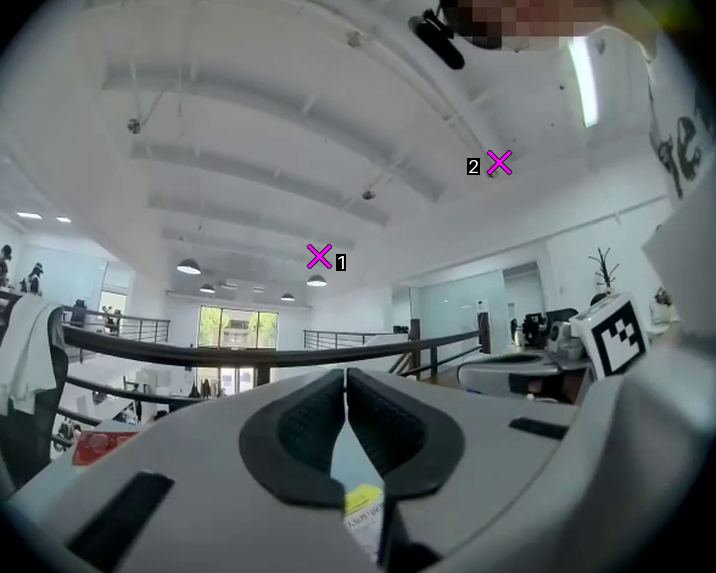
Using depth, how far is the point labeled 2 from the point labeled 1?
About 18.0 feet.

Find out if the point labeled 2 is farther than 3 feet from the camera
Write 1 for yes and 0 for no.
1

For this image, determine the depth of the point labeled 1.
About 20.5 feet.

